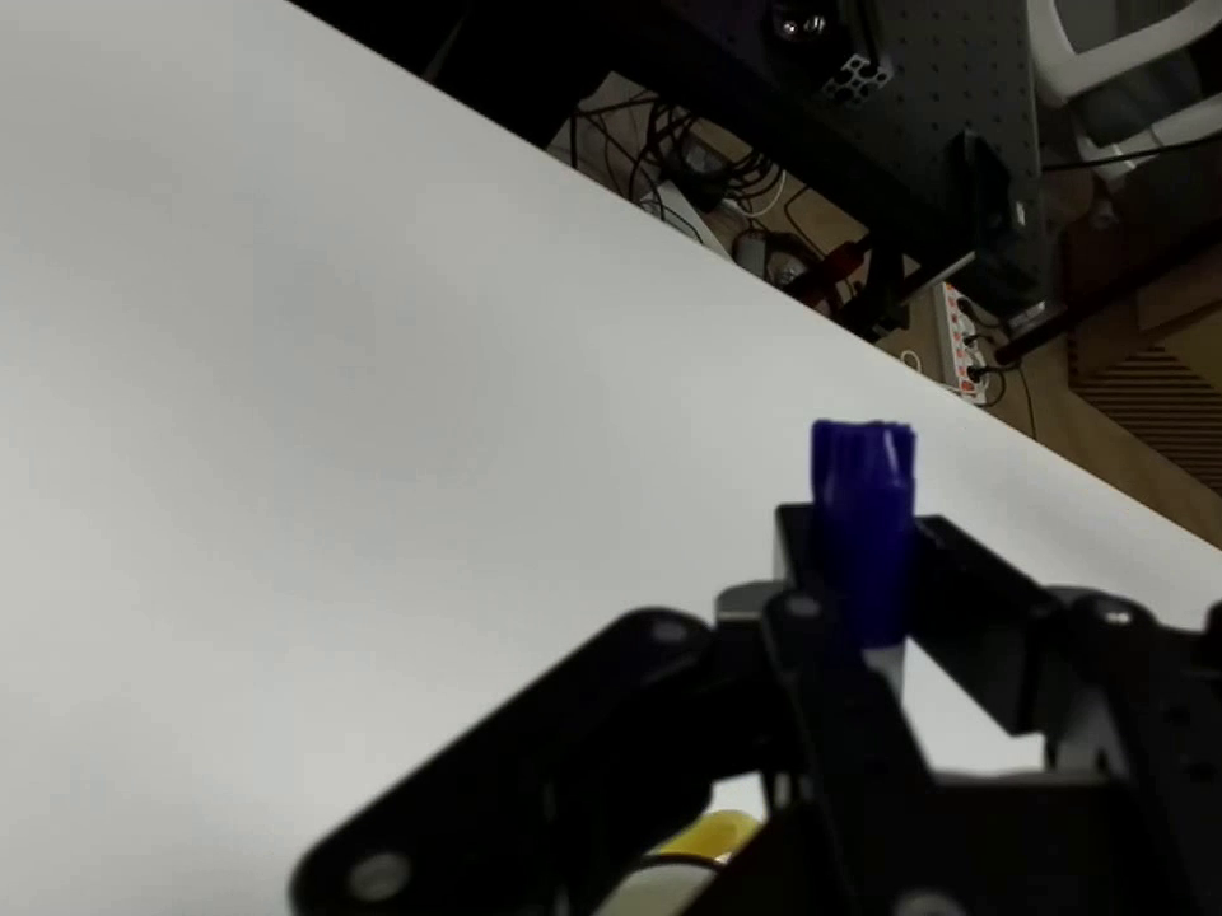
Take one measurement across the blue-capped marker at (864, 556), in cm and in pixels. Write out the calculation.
Physical size: about 1.6 cm
Edges: (816, 556), (908, 557)
Size in the image = sqrt((908 - 816)^2 + (557 - 556)^2) = 92 px
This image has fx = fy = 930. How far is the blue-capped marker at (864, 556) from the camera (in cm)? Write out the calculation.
Depth = focal length * physical size / size in the image = 930 * 1.6 / 92 = 16.2 cm
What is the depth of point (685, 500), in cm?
42.1
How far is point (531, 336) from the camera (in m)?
0.408
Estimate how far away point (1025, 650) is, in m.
0.121
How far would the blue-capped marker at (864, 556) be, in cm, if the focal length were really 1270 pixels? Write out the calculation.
Depth = focal length * physical size / size in the image = 1270 * 1.6 / 92 = 22.1 cm
